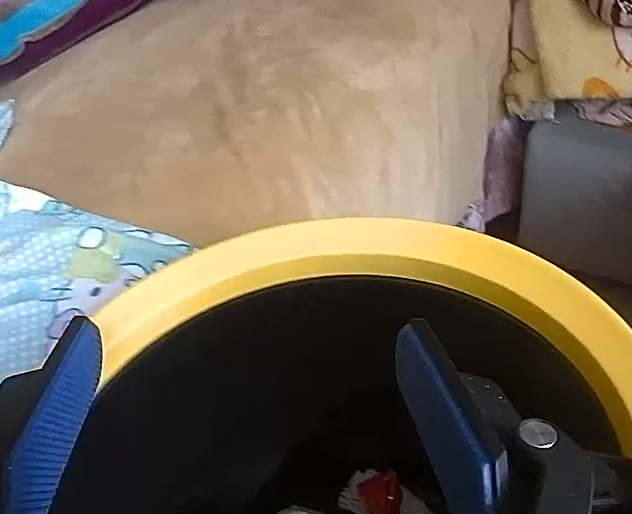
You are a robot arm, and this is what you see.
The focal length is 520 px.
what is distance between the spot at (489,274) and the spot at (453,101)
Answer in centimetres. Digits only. 36.3
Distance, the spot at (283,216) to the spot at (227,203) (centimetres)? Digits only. 3.9
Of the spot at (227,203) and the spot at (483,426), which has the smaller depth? spot at (483,426)
